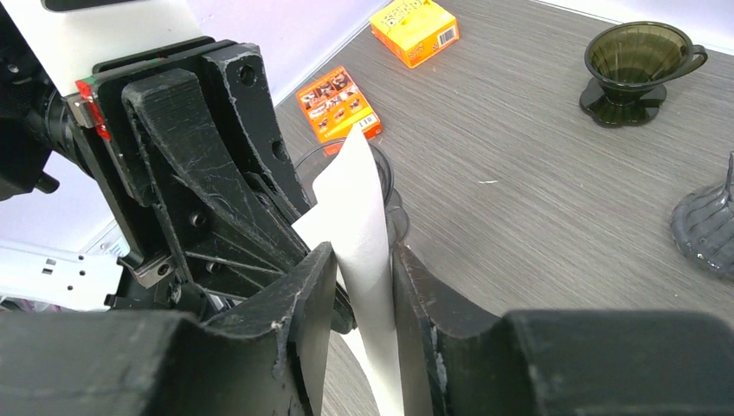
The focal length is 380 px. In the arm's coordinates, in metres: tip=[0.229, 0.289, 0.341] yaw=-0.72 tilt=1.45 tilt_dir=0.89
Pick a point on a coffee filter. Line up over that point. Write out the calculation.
Coffee filter: pixel (359, 208)
Where the gripper would land: (361, 251)
Gap right in the image: about 0.010 m
Gap up in the image: about 0.001 m
Image right, in the arm's axes = (cos(yaw), sin(yaw)) = (cos(-0.72), sin(-0.72)) = (0.752, -0.659)
Image up, in the arm's axes = (-sin(yaw), cos(yaw)) = (0.659, 0.752)
Move = gap right * image right + gap up * image up = 0.010 * (0.752, -0.659) + 0.001 * (0.659, 0.752) = (0.008, -0.006) m
New position = tip + move = (0.229, 0.289) + (0.008, -0.006) = (0.237, 0.283) m
Distance to move = sqrt(0.008^2 + (-0.006)^2) = 0.010 m
Lined up before the move (within 0.02 m)? 0.010 < 0.02, so yes
